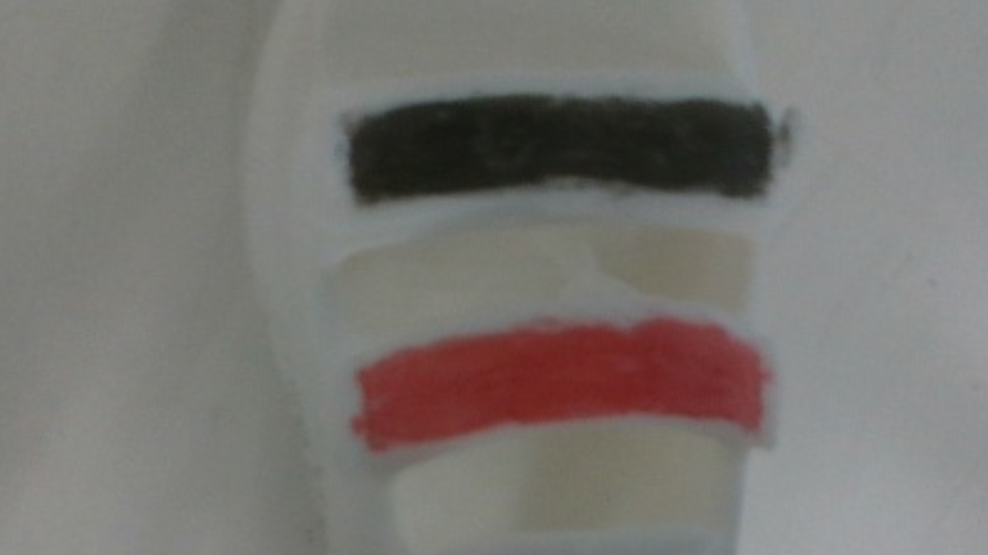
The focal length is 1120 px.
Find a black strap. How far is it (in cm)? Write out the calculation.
Pixel: (558, 147)
Endpoints: (347, 151), (780, 142)
Span in pixels = √((780 - 347)² + (151 - 142)²) = 433 px
Real span ≈ 4.2 cm
Distance = focal length · real span / span in pixels = 1120 · 4.2 / 433 = 10.9 cm
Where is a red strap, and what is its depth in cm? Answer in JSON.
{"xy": [558, 382], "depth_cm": 10.4}
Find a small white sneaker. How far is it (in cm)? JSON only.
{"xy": [533, 328], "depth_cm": 10.3}
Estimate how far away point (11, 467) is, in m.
0.14
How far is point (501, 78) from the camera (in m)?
0.10
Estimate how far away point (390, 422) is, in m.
0.11
